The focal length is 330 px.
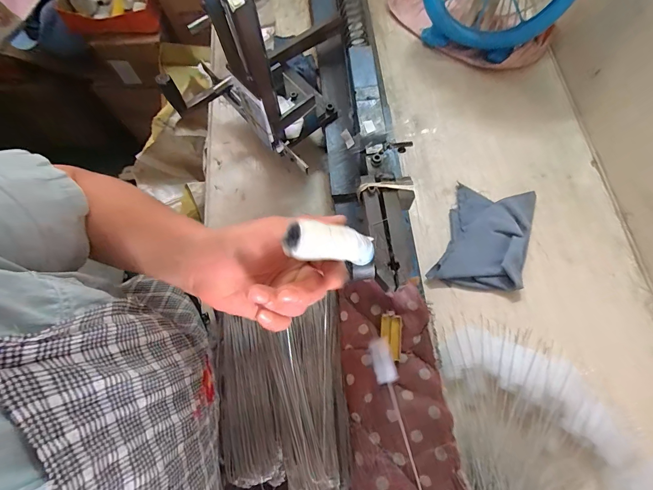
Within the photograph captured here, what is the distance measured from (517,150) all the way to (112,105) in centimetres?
135.8

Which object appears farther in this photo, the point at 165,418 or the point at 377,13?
the point at 377,13

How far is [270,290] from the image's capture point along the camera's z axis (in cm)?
23.5

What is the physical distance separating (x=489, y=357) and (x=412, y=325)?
0.10 meters

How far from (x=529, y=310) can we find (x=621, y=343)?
113mm

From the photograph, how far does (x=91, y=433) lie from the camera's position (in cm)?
19.8

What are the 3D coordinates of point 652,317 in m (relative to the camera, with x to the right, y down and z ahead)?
(0.425, 0.094, 0.436)

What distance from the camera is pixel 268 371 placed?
0.42 meters

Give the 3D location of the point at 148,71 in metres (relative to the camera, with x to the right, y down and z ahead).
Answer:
(-0.576, -0.561, 1.082)

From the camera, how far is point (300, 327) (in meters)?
0.42

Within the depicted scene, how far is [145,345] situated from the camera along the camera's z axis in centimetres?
25.7

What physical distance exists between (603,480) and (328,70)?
0.65 metres

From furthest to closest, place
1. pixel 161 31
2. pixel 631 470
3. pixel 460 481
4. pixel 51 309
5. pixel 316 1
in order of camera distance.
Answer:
pixel 161 31 → pixel 316 1 → pixel 631 470 → pixel 460 481 → pixel 51 309

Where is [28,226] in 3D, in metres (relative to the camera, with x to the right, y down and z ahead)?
(-0.208, -0.013, 0.233)

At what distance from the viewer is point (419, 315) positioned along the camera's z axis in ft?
1.27

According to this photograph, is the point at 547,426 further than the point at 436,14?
No

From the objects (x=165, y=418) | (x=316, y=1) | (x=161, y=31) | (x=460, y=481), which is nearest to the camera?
(x=165, y=418)

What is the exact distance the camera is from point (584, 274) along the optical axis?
46.2 cm

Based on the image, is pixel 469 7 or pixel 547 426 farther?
pixel 469 7

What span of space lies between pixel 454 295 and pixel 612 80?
398 millimetres

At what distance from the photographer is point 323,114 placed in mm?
487

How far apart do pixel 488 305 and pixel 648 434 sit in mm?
212

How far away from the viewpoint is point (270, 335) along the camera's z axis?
424mm
